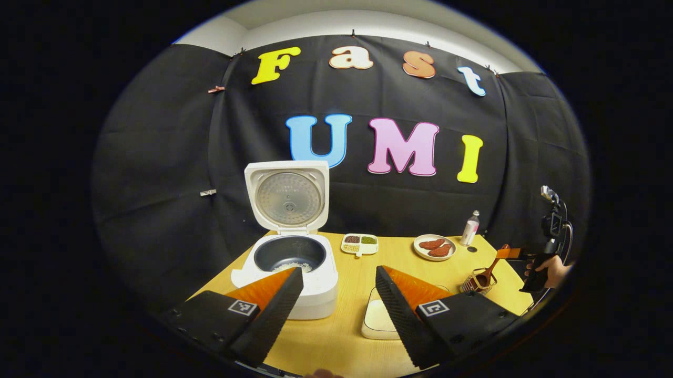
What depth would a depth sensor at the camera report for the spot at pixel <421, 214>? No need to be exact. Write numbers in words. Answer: Seven hundred eighty-four millimetres.
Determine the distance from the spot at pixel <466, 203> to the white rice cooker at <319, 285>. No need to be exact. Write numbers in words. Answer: Eight hundred ninety-eight millimetres.
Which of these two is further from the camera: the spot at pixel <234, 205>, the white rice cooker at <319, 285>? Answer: The spot at pixel <234, 205>.
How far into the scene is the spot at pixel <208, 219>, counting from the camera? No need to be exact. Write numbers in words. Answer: Seven hundred ninety-one millimetres.
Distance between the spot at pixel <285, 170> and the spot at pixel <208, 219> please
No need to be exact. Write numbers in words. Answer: Seven hundred eighty-one millimetres.
